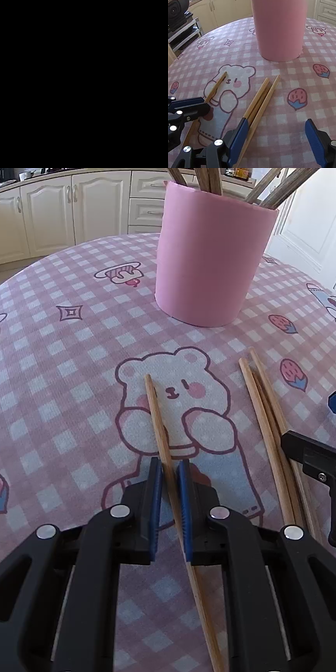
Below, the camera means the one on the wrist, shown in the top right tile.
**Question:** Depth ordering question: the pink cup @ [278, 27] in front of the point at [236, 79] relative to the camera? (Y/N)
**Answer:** Y

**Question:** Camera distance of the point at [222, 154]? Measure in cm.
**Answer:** Its depth is about 7.0 cm.

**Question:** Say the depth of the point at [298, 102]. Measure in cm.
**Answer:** That's 13.2 cm.

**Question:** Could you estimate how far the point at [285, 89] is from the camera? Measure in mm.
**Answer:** It's 147 mm away.

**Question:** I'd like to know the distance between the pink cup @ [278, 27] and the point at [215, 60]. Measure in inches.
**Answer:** roughly 5.3 in

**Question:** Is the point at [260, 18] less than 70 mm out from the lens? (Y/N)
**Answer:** N

